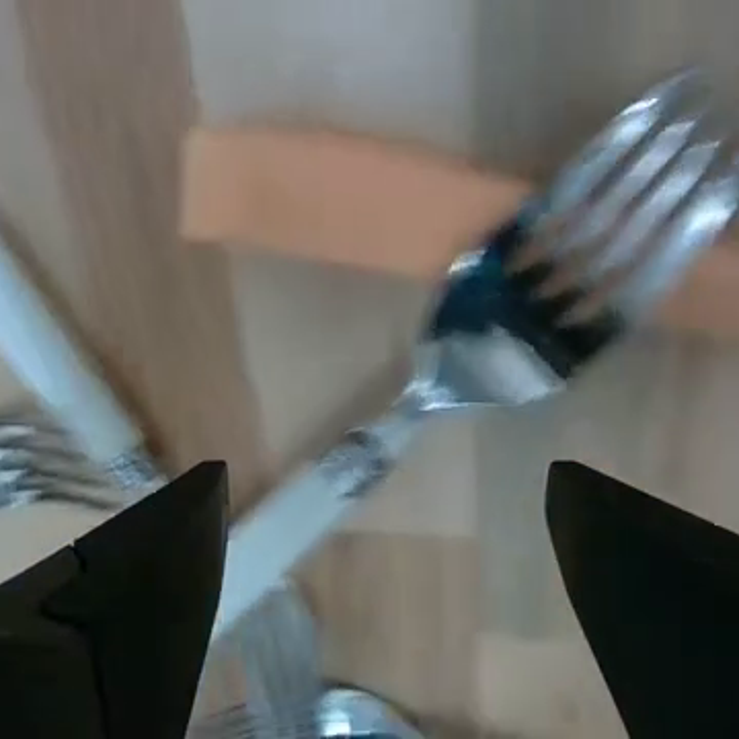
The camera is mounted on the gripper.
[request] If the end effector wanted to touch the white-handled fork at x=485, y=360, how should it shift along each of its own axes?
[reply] 0.016 m to the right, 0.021 m up, 0.006 m forward
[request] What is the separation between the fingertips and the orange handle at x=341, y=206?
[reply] 0.047 m
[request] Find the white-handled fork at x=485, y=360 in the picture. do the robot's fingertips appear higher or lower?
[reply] lower
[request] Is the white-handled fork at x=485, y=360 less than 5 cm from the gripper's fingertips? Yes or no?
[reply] yes
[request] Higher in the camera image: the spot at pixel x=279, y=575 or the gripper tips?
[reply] the gripper tips
